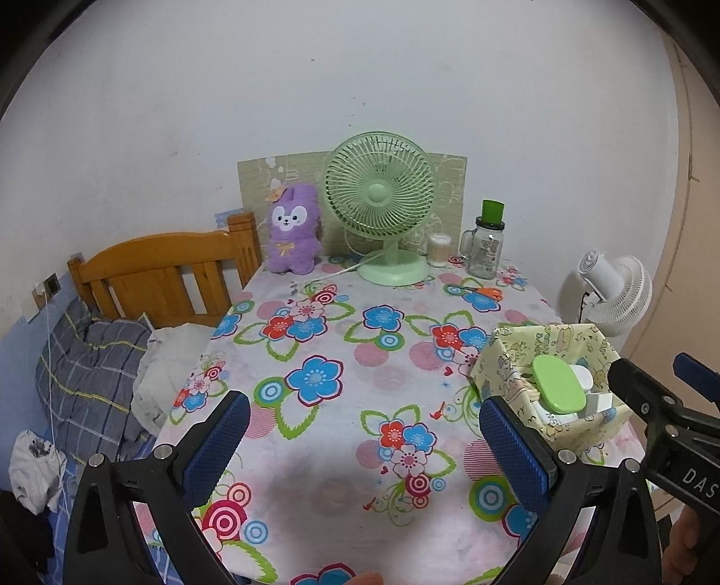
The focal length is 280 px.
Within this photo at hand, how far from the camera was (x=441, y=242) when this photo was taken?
0.65 meters

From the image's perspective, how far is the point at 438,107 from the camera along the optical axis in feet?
1.72

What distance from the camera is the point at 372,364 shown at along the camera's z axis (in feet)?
1.35

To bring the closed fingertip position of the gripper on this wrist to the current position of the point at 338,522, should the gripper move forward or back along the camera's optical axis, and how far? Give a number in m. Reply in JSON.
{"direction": "forward", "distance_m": 0.090}

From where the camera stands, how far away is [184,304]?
802mm

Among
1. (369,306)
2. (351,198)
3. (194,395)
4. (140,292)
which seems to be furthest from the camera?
(140,292)

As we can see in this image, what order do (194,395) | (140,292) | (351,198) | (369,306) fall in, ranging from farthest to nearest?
(140,292) > (369,306) > (351,198) > (194,395)

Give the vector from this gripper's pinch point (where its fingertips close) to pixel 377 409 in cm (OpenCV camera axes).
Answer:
(1.9, 8.8, 21.2)

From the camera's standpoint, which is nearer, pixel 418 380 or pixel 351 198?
pixel 418 380

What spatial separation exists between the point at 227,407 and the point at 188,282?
0.87 meters

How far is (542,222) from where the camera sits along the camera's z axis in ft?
2.24

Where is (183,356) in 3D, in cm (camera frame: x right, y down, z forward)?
(-38.4, 9.0, 50.0)

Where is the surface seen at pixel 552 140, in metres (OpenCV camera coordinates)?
(0.544, -0.501, 0.533)

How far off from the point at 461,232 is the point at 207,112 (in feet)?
2.57

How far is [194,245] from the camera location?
2.225 feet

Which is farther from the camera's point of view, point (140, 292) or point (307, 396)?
point (140, 292)

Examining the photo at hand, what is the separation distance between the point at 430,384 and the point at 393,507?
0.18 m

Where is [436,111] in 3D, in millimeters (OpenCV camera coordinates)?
(182, -501, 530)

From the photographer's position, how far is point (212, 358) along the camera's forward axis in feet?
1.38

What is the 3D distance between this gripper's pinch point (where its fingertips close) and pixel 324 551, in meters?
0.21

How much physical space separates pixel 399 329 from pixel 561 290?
747 millimetres

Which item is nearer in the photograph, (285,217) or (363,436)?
(363,436)

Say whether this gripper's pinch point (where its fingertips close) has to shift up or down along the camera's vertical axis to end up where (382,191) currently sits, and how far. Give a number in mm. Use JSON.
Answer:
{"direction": "up", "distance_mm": 249}

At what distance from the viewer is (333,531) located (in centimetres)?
21.2

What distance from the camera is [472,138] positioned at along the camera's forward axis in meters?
0.56

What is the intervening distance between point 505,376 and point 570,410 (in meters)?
0.10

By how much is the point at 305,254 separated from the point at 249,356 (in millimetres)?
305
